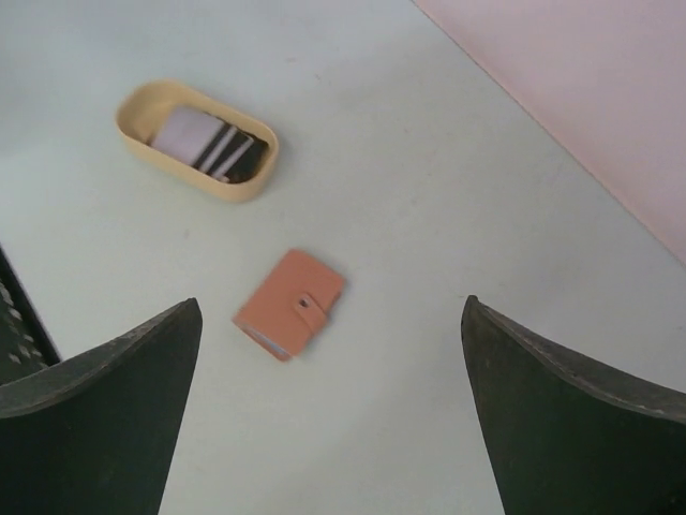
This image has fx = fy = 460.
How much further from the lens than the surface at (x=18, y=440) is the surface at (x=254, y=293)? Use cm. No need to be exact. 43cm
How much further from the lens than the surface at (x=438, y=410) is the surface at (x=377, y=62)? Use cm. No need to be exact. 21cm
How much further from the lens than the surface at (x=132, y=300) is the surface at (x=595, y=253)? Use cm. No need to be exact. 14cm
